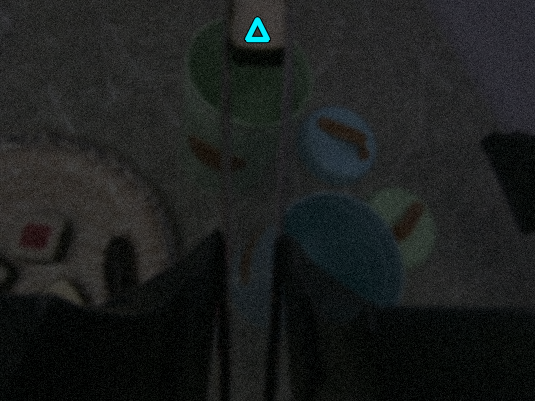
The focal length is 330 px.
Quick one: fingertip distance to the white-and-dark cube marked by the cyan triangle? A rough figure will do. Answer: 9cm
